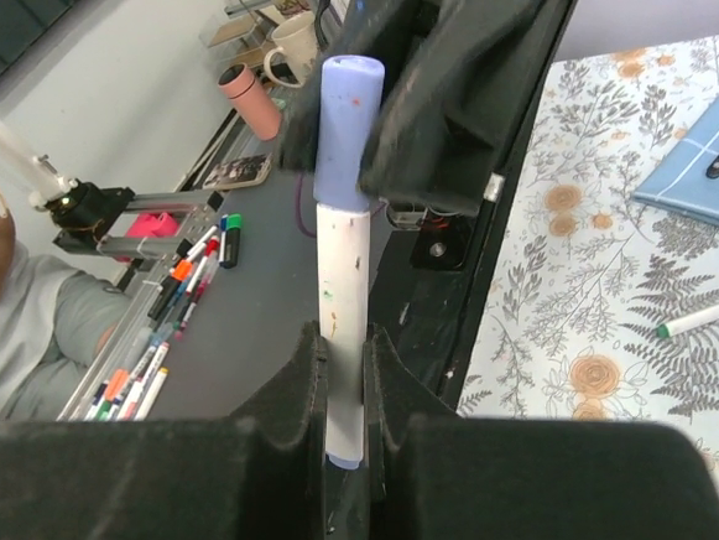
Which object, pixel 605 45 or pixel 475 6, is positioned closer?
pixel 475 6

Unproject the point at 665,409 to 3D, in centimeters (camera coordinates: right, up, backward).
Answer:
(24.7, -11.2, -39.1)

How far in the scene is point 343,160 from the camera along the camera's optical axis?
4.08 inches

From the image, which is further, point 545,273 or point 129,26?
point 129,26

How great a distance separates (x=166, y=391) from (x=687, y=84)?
760 mm

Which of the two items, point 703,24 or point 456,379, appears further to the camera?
point 703,24

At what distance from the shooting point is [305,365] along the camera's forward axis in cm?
10.3

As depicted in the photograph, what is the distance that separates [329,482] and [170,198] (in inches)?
37.14

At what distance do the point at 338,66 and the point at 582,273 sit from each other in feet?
1.501

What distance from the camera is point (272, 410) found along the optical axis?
0.262 ft

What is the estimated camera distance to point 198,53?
2528 mm

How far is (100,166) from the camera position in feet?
7.185

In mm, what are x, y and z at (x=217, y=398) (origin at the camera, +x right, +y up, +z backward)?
(-180, -162, -613)

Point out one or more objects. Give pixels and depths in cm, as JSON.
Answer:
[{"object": "slim white-barrelled pen", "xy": [343, 287], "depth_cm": 12.0}, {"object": "purple-blue cap", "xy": [349, 119], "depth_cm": 10.0}]

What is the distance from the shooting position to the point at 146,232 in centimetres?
92.6

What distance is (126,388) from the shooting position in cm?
69.0

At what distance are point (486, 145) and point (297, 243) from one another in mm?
594

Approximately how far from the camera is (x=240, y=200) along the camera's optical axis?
0.858 m
